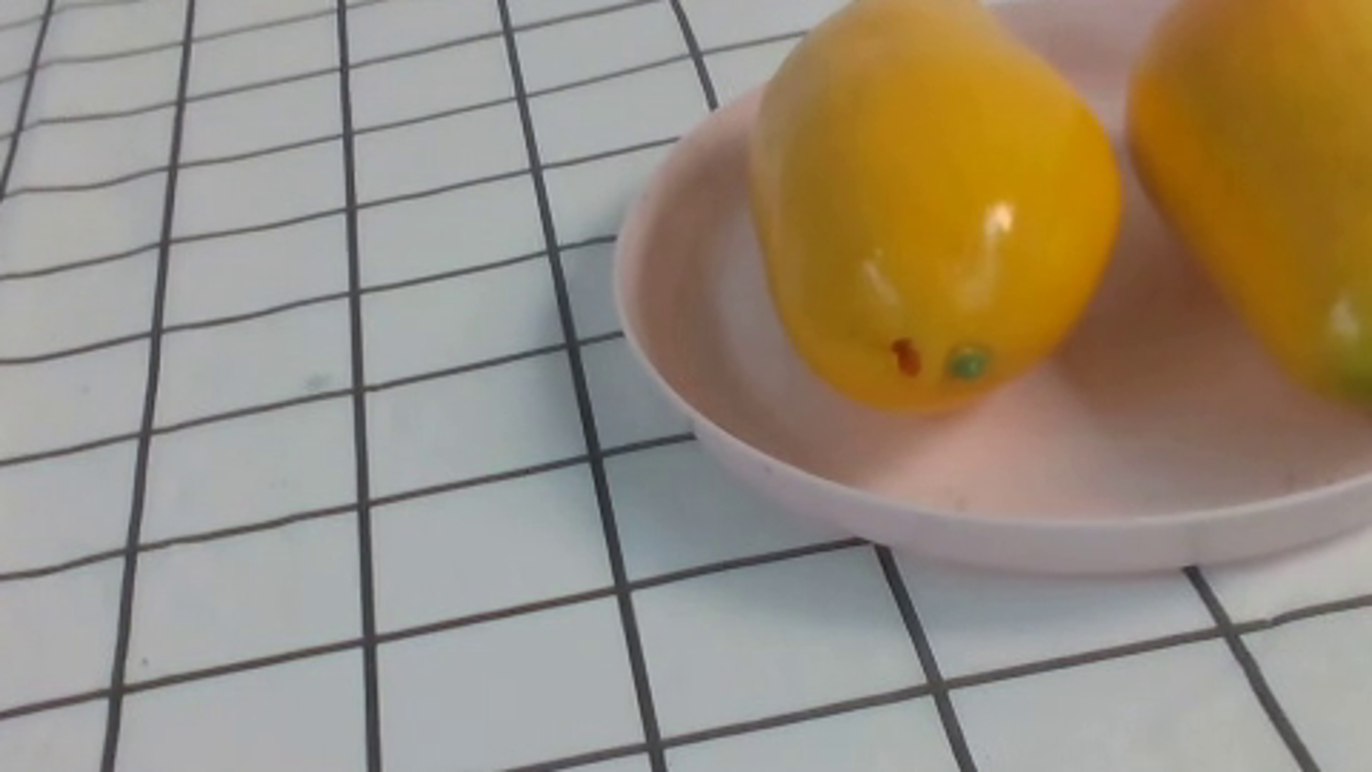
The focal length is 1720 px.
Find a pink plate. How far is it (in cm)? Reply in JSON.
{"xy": [1159, 450], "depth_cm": 32.7}
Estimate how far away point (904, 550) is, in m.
0.324
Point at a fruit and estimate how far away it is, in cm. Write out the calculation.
Position in the image: (936, 201)
Endpoints: (788, 333), (1051, 70)
Span in pixels = sqrt((1051 - 788)^2 + (333 - 70)^2) = 372 px
Physical span: about 6.8 cm
Depth = focal length * physical span / span in pixels = 1720 * 6.8 / 372 = 31.4 cm
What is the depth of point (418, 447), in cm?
38.1
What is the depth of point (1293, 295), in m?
0.307
